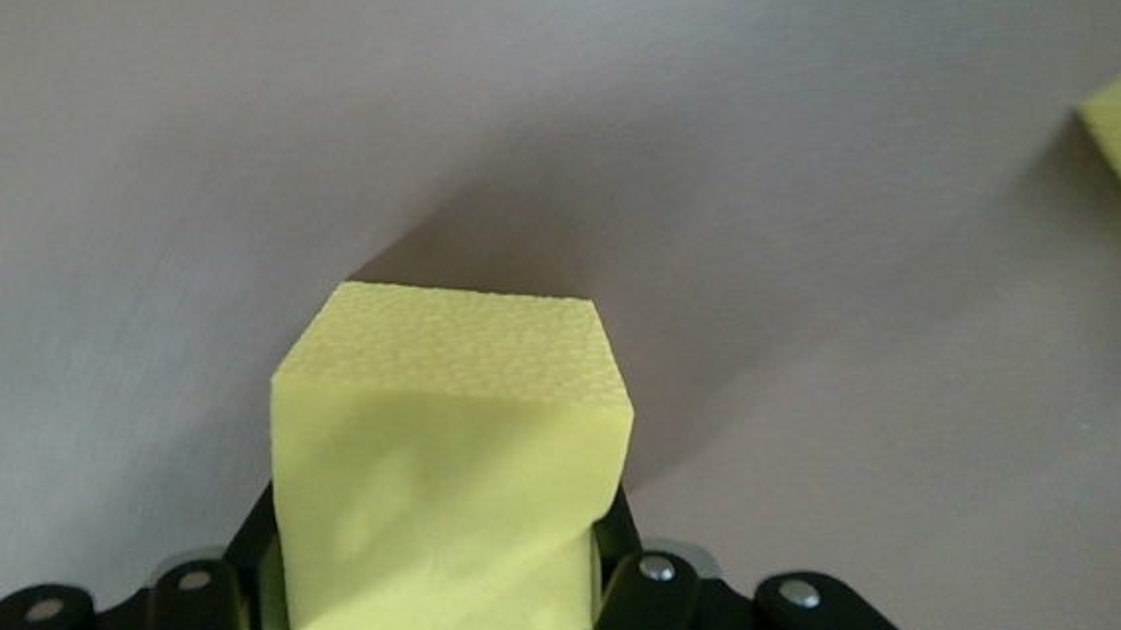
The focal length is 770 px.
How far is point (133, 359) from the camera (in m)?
0.189
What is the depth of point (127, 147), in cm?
17.9
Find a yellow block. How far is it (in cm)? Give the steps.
Position in the image: (454, 424)
Edge pixels: (276, 487), (616, 487)
Apparent size = 616 - 276 = 340 px
Real size ≈ 5.7 cm
Depth = focal length × real size / apparent size = 770 × 5.7 / 340 = 12.9 cm
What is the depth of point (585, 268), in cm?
18.3
